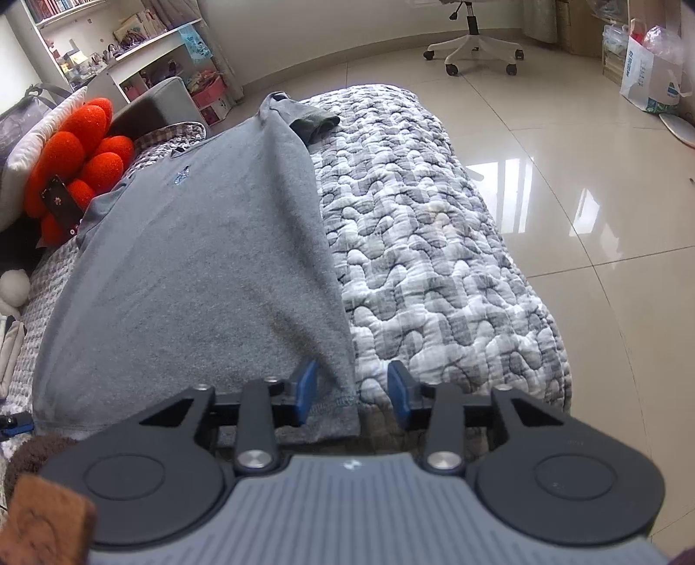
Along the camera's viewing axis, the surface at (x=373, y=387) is 0.169 meters out.
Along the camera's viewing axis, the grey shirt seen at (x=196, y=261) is 0.283 meters out.
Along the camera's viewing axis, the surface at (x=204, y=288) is 0.257 meters out.
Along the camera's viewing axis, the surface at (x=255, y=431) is 0.066 meters out.
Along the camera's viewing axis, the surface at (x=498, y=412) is 0.073 meters out.
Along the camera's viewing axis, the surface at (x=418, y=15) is 1.471 meters out.
